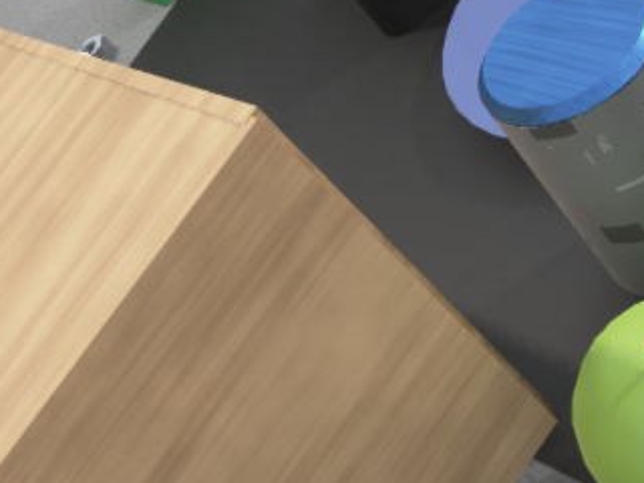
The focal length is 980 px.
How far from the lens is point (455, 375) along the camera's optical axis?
13.86 inches

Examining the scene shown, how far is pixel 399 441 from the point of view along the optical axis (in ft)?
1.130

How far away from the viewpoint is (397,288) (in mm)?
323

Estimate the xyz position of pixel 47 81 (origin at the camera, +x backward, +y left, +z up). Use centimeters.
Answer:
(-38.2, 10.7, 6.2)

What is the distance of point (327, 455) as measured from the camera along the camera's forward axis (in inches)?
12.81

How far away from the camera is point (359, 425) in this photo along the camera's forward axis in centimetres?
33.0

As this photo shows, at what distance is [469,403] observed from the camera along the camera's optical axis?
361mm

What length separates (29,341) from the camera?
0.281 meters

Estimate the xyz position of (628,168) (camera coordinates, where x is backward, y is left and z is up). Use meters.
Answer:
(-0.334, -0.103, 0.024)

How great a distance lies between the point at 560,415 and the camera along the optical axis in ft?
1.300

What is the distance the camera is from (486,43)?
53.8 cm
